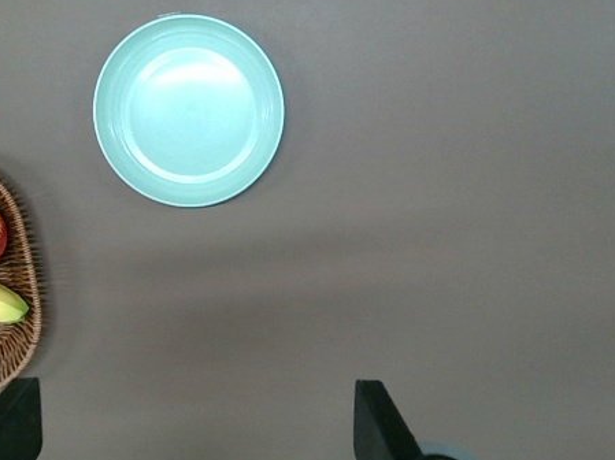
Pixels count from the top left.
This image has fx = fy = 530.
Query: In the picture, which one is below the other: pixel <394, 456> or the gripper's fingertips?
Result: pixel <394, 456>
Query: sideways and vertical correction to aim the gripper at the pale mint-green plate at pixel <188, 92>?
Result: left: 3.8 centimeters / up: 13.1 centimeters
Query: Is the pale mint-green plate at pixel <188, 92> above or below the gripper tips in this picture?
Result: above
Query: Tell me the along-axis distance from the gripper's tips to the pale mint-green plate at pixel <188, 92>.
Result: roughly 41.4 centimeters
